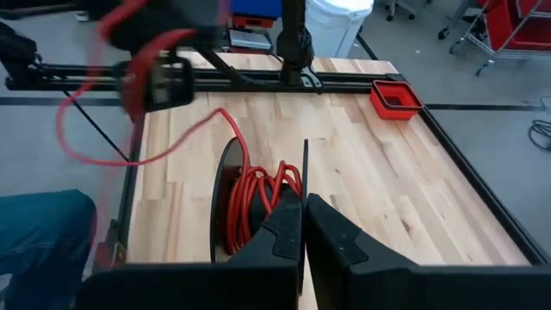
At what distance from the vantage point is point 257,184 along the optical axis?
121mm

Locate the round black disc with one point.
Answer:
(219, 189)

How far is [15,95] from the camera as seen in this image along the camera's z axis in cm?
158.2

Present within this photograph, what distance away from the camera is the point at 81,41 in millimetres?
1981

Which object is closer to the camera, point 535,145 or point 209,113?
point 209,113

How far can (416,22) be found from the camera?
3323mm

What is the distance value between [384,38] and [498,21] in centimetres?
101.3

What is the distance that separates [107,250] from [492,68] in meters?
3.669

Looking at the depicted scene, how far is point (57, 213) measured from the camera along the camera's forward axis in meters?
0.572

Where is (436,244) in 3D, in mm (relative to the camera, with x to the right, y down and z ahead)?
(303, 169, 527)

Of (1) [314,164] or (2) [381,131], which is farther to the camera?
(2) [381,131]

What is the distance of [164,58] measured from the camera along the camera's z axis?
7.65 inches

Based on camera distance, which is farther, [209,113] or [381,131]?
[381,131]

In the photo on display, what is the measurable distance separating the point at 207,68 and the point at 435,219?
0.644m

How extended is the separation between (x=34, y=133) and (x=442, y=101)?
111.82 inches

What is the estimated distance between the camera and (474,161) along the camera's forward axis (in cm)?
190.7

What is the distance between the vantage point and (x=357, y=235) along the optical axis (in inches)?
2.72

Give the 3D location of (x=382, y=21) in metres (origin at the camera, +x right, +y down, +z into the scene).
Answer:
(1.222, -1.554, 3.199)
